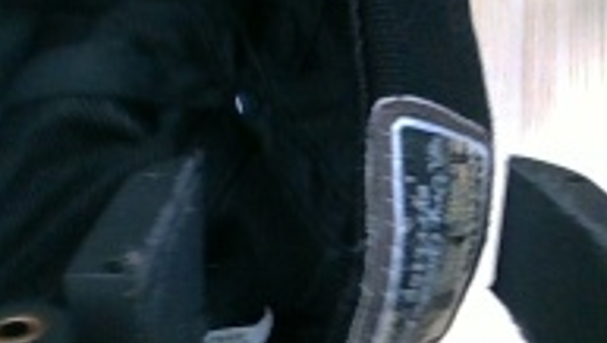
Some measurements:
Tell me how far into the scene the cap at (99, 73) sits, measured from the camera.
approx. 19.4 cm

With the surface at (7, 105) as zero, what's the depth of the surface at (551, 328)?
approx. -10.6 cm

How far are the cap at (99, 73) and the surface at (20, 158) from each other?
approx. 3.2 cm

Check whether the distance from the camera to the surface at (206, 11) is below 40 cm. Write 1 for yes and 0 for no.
1

